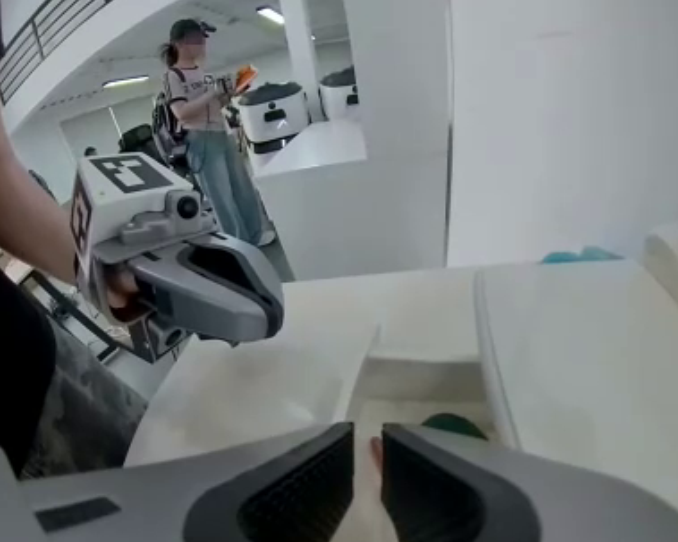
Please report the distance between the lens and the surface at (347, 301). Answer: 28.7 centimetres
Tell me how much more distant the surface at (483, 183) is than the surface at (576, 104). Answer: 30.6 centimetres
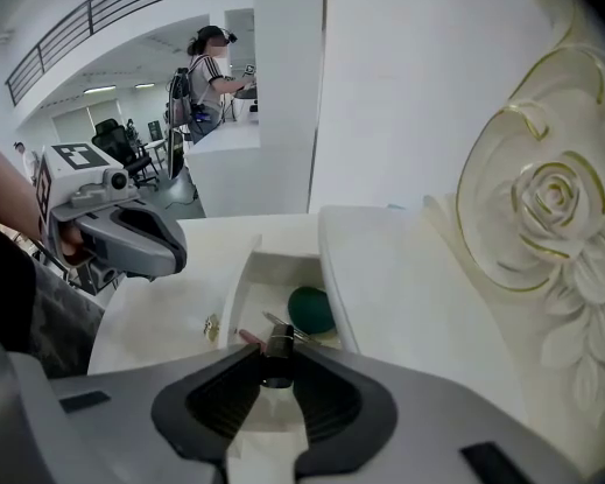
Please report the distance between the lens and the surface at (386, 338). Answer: 9.7 centimetres
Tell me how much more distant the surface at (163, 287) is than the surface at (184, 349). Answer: 5.6 centimetres
